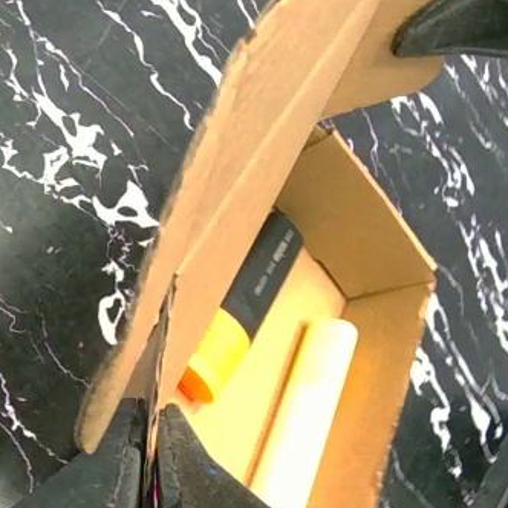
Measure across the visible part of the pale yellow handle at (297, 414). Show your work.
Real size ≈ 2.3 cm
Edges: (279, 408), (331, 426)
Size in the image = √((331 - 279)² + (426 - 408)²) = 55 px
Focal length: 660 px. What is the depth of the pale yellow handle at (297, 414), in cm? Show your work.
Distance from the camera = focal length × real size / size in the image = 660 × 2.3 / 55 = 27.6 cm
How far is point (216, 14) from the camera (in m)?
0.347
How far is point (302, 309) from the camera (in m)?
0.325
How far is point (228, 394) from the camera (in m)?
0.289
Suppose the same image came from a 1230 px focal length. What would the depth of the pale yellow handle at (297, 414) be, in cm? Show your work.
Distance from the camera = focal length × real size / size in the image = 1230 × 2.3 / 55 = 51.4 cm
